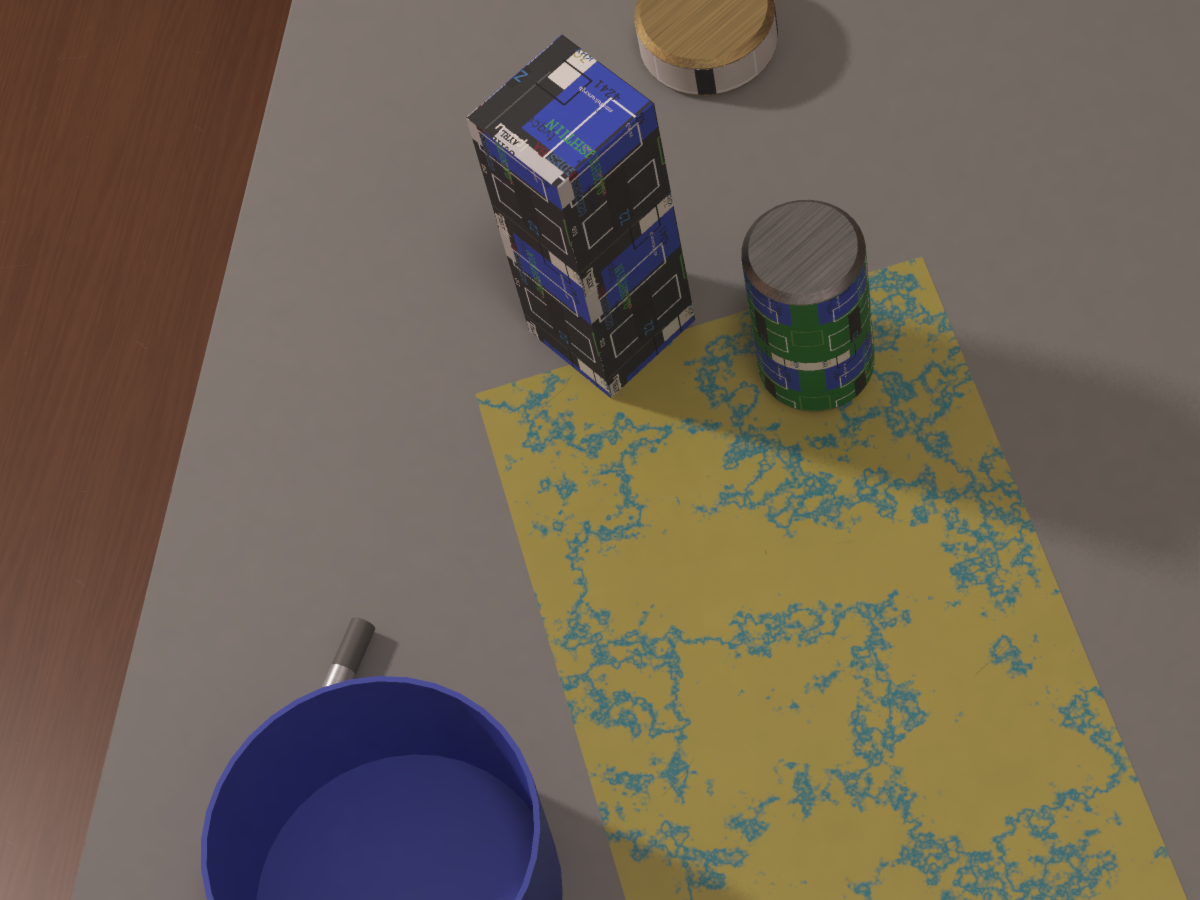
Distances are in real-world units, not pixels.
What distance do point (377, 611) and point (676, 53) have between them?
1.260 feet

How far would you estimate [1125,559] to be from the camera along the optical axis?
1439 millimetres

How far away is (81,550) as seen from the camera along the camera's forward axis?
2561 mm

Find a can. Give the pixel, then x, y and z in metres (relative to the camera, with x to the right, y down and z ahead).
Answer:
(809,304), at (0.110, -0.076, 1.403)

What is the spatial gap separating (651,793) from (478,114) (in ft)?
1.199

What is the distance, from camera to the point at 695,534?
148.0cm

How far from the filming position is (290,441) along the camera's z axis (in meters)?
1.543

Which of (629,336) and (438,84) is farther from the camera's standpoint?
(438,84)

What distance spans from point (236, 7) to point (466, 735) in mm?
1627

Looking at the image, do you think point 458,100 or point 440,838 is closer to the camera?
point 440,838

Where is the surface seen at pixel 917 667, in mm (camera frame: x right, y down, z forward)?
(169, 116, 1424)

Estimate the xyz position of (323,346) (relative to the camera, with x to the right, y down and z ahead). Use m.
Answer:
(-0.162, -0.061, 1.571)

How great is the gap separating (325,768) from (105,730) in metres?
1.095

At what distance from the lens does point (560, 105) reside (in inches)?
53.85

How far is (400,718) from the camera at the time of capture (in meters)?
1.394

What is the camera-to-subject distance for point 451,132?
1.634 metres

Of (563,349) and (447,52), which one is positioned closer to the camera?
(563,349)

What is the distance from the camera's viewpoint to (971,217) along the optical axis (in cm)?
155.6
